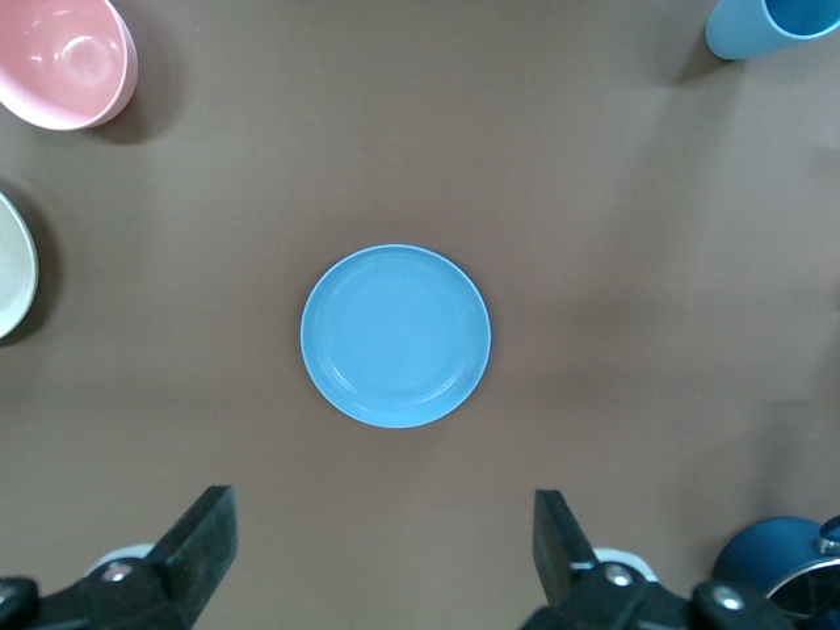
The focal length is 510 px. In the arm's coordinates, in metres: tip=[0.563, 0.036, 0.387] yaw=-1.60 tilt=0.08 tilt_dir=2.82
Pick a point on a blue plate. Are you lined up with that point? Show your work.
Blue plate: pixel (395, 328)
Spot straight below the gripper: (417, 304)
Offset right in the image ≈ -0.023 m
Offset up in the image ≈ -0.026 m
Image right, in the arm's axes = (cos(yaw), sin(yaw)) = (cos(-1.60), sin(-1.60)) = (-0.029, -1.000)
Image up, in the arm's axes = (-sin(yaw), cos(yaw)) = (1.000, -0.029)
Move = offset right * image right + offset up * image up = -0.023 * (-0.029, -1.000) + (-0.026) * (1.000, -0.029) = (-0.025, 0.024) m
New position = tip + move = (0.563, 0.036) + (-0.025, 0.024) = (0.538, 0.060) m
Length of the move = sqrt((-0.025)^2 + 0.024^2) = 0.035 m
Lined up (within 0.02 m)? 0.035 >= 0.02, so no
